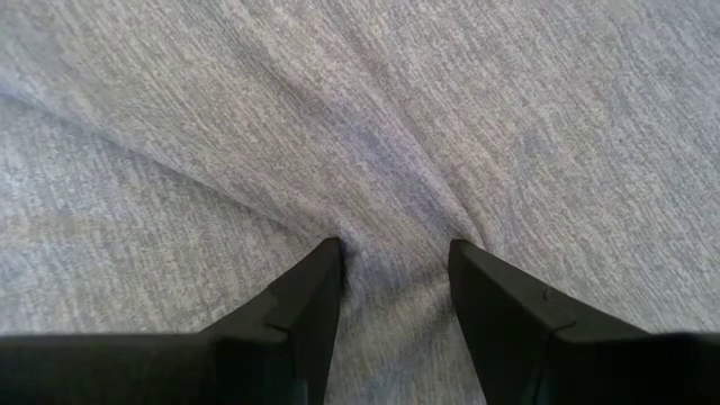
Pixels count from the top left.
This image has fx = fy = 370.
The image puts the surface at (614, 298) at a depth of 10.8 cm.
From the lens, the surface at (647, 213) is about 11.3 cm away.
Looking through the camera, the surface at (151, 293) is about 10.2 cm away.
